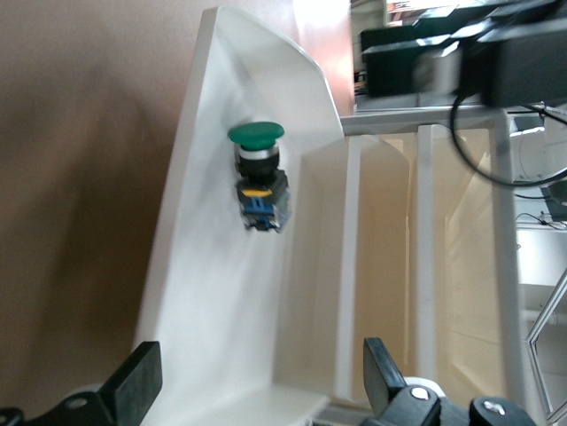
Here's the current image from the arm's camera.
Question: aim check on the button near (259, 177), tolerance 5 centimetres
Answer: nope

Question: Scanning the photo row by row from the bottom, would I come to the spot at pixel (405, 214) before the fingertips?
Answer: nope

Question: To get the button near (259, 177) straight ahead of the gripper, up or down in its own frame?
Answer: up

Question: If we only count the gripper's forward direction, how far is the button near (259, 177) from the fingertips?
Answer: 0.102 metres

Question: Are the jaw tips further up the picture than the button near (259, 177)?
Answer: nope

